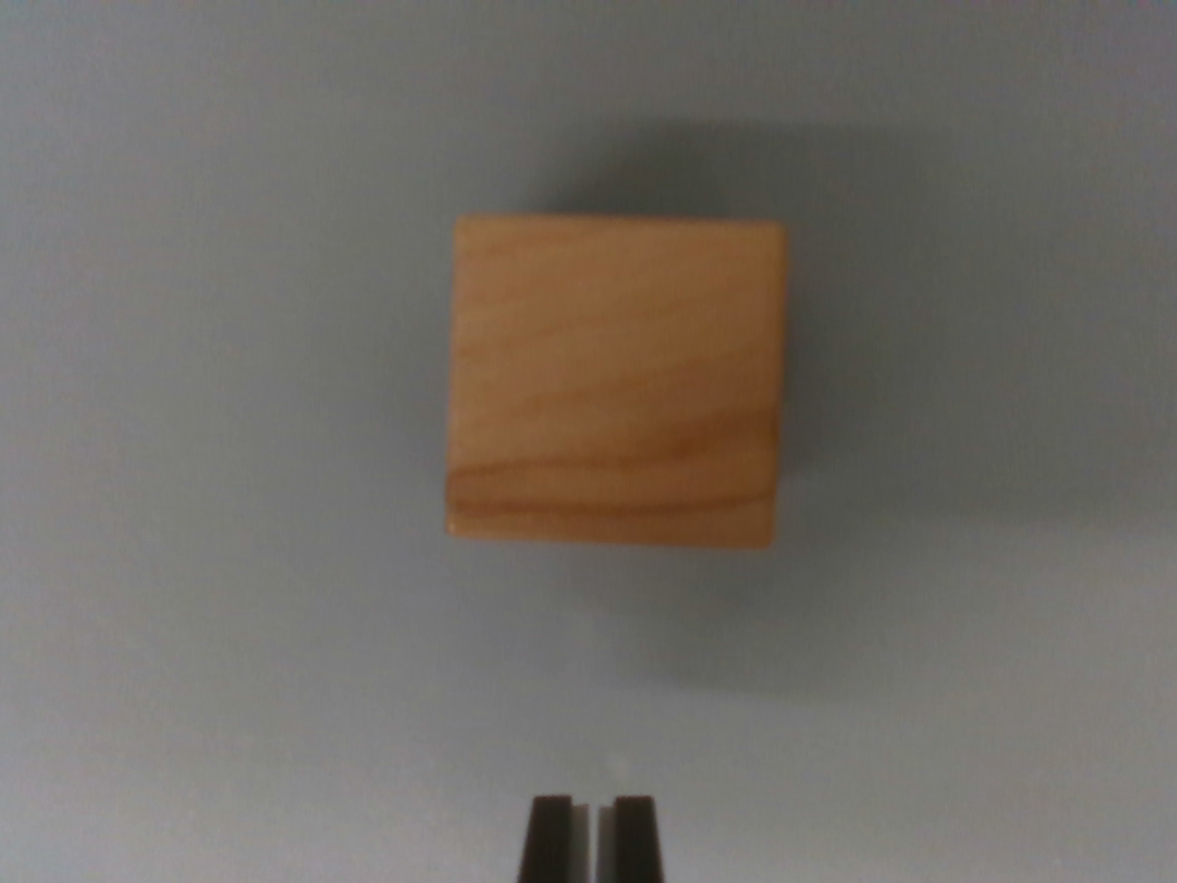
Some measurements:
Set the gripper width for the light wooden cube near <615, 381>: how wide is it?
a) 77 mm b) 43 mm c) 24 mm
b

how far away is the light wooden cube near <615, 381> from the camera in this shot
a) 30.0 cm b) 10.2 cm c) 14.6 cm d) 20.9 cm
c

